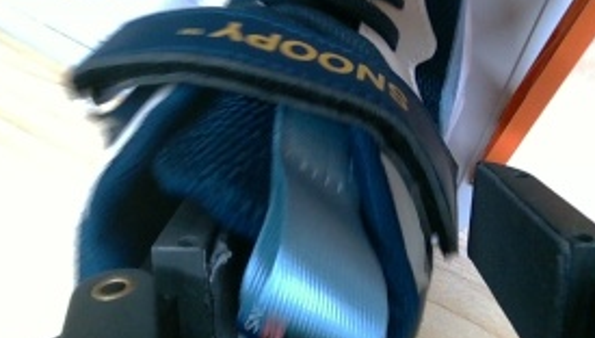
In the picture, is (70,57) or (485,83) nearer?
(485,83)

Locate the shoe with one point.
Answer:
(278, 66)

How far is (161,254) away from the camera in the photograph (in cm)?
6.9

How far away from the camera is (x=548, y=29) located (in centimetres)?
18.5

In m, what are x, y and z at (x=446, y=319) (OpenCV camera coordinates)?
(0.055, 0.055, 0.170)

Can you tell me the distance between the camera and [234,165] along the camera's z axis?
7.8cm

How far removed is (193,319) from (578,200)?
16.4 centimetres

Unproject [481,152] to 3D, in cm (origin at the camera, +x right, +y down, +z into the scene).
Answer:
(6.9, -0.6, 17.2)

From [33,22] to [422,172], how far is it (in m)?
0.182

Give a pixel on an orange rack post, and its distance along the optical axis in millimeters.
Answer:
(559, 55), 127 millimeters

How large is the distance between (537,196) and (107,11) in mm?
164

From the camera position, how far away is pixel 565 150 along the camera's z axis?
181 mm

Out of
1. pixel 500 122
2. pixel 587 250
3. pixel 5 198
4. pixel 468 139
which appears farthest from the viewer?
pixel 5 198

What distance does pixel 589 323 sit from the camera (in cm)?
7.2

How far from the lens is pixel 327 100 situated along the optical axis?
0.096 meters

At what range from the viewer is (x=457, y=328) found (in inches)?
6.67

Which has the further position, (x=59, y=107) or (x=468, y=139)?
(x=59, y=107)

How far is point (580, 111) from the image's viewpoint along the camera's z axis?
18.5 cm

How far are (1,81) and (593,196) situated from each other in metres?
0.253
